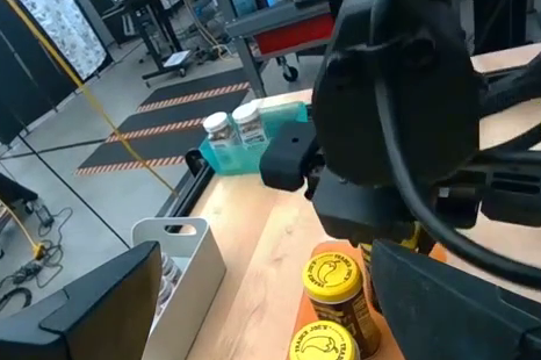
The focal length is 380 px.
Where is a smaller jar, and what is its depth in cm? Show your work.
Pixel: (222, 134)
Edges: (214, 114), (226, 147)
Size in pixels = √((226 − 214)² + (147 − 114)²) = 35 px
Actual size ≈ 6.3 cm
Distance = focal length × actual size ÷ size in pixels = 380 × 6.3 ÷ 35 = 68.4 cm
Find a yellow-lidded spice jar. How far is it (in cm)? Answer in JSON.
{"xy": [323, 351], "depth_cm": 27.1}
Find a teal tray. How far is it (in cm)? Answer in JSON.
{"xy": [232, 162], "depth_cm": 69.1}
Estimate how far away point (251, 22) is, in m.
2.266
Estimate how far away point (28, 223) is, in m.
2.941
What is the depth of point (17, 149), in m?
4.699
